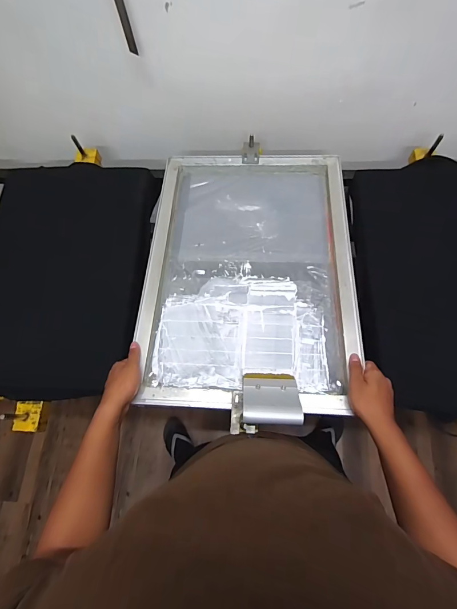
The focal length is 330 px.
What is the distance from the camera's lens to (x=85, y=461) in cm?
50.3

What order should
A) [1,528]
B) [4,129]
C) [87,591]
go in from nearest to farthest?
[87,591]
[4,129]
[1,528]

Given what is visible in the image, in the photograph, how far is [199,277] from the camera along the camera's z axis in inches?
29.98

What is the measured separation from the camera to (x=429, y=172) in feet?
3.073

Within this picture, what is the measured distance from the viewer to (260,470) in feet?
1.293

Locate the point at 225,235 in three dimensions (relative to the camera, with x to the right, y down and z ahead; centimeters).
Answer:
(-0.8, -17.4, 81.9)

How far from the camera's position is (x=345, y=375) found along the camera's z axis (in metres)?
0.637

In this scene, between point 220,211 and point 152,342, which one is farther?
point 220,211

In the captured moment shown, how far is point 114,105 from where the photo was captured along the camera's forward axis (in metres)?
0.970

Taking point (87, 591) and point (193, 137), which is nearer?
point (87, 591)

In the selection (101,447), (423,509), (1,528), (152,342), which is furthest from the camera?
(1,528)

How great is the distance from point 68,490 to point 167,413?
1089mm

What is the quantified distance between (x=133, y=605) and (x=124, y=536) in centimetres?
6.7

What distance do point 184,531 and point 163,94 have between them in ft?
3.385

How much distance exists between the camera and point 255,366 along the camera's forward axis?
26.53 inches

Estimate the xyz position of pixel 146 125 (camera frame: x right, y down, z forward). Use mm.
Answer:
(-251, -549, 1000)

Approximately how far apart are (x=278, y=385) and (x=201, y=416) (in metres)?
1.016

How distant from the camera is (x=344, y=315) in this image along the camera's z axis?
676 millimetres

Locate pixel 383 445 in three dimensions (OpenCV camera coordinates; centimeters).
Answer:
(24.3, 22.3, 51.4)

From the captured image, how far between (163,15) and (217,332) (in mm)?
730

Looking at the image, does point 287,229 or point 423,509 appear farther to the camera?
point 287,229

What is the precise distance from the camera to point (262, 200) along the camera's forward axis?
85.1cm

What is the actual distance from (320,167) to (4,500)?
5.924 feet
